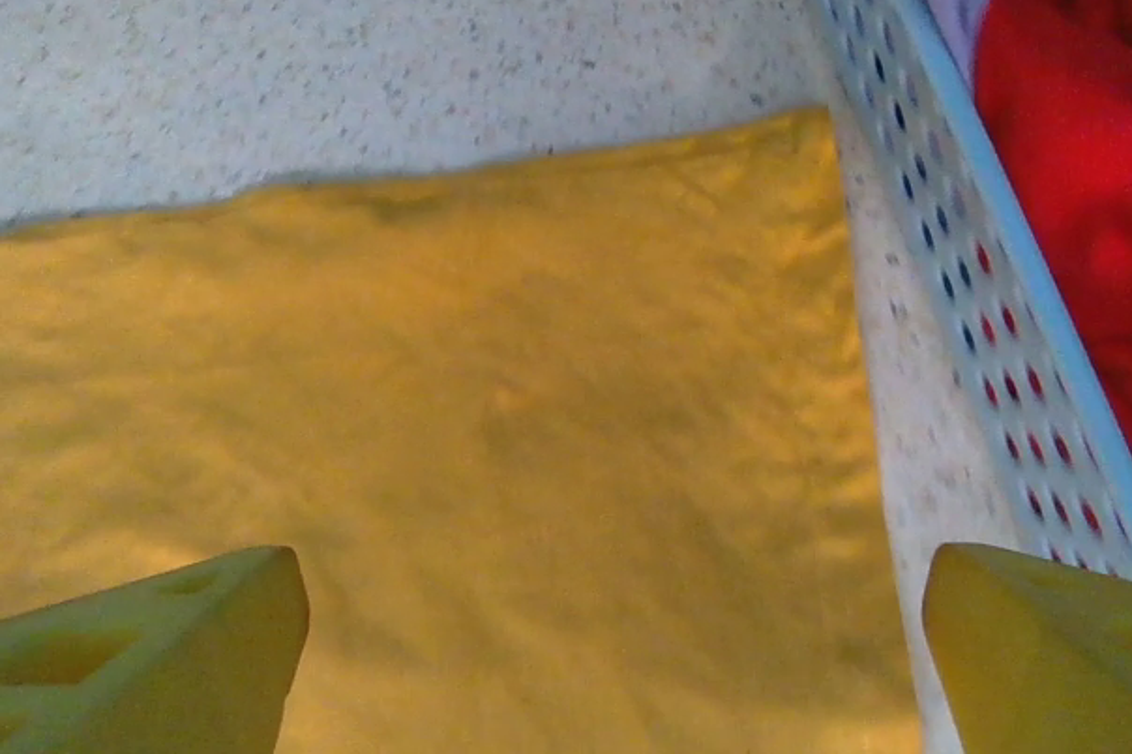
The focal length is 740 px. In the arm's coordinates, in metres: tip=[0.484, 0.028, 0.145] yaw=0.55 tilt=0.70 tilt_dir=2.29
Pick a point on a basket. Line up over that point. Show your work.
Basket: at (1069, 473)
Spot straight below the gripper: (674, 525)
Gap right in the image ≈ 0.088 m
Gap up in the image ≈ 0.013 m
Image right, in the arm's axes = (cos(yaw), sin(yaw)) = (cos(0.55), sin(0.55)) = (0.853, 0.523)
Image up, in the arm's axes = (-sin(yaw), cos(yaw)) = (-0.523, 0.853)
Move = gap right * image right + gap up * image up = 0.088 * (0.853, 0.523) + 0.013 * (-0.523, 0.853) = (0.068, 0.057) m
Goal = tip + move = (0.484, 0.028) + (0.068, 0.057) = (0.552, 0.085) m
Length of the move = sqrt(0.068^2 + 0.057^2) = 0.089 m
Lined up before moving (within 0.02 m)? 0.089 >= 0.02, so no
